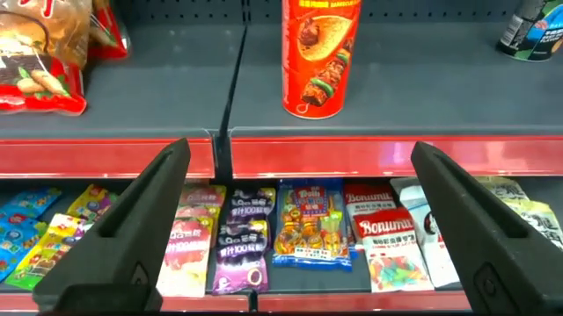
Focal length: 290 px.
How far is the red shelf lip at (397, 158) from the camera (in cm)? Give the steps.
True span: about 3.8 cm
Opposite edges: (397, 137), (397, 176)
Span in pixels = 176 - 137 = 39 px
Distance from the camera = focal length * true span / span in pixels = 290 * 3.8 / 39 = 28.3 cm
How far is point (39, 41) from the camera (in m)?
0.291
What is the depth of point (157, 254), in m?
0.093
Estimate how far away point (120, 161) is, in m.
0.279
